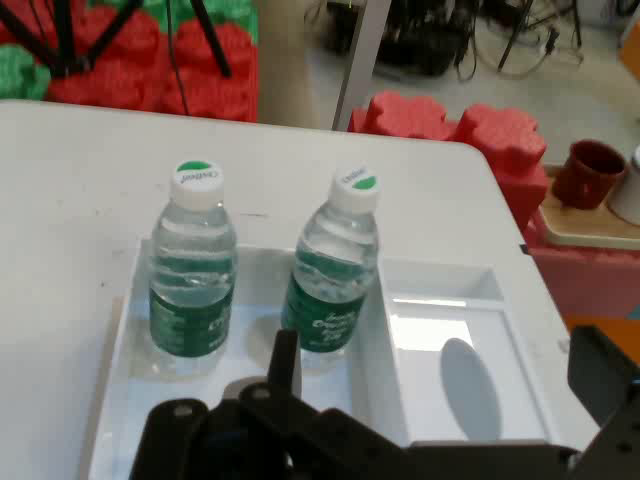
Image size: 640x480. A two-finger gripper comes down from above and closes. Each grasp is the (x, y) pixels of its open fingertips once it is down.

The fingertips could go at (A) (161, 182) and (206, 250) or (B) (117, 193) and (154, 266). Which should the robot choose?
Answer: A

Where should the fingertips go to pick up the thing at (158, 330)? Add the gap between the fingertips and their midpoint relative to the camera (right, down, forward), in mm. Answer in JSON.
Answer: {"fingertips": [[156, 219], [239, 211]], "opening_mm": 52, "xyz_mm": [-77, -15, 385]}

